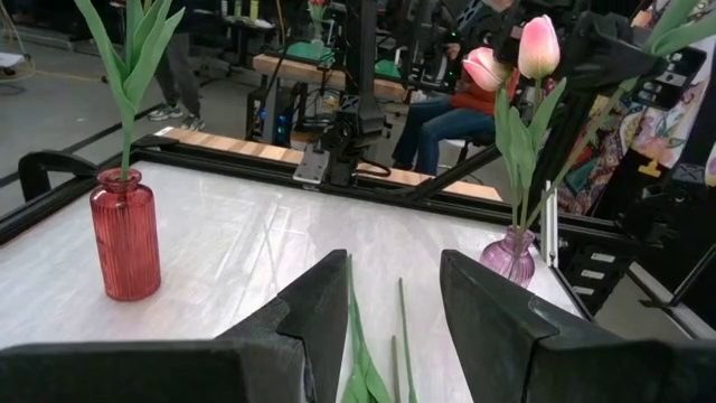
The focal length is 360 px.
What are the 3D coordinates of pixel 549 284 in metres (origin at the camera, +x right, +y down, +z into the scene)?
(0.284, 0.121, 0.544)

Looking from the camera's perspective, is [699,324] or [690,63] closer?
[690,63]

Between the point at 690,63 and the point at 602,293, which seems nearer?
the point at 690,63

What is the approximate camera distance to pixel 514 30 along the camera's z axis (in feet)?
1.080

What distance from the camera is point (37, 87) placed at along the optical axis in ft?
10.240

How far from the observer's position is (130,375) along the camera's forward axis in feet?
0.116

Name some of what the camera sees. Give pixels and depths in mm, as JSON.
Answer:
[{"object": "seated person", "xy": [449, 106], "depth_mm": 2164}]

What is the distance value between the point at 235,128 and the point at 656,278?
318.5 centimetres

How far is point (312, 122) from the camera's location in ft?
8.806

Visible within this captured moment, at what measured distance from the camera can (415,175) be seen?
32.06 inches

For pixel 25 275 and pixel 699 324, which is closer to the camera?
pixel 25 275

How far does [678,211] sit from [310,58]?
1.714 metres

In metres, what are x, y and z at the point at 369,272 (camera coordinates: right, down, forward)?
(0.011, 0.091, 0.490)

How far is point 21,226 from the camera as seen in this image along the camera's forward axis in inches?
16.81

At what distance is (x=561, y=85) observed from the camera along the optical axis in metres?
0.304

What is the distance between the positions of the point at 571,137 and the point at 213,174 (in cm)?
61.3

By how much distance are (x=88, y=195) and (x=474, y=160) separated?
1.977ft

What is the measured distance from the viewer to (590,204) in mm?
2538
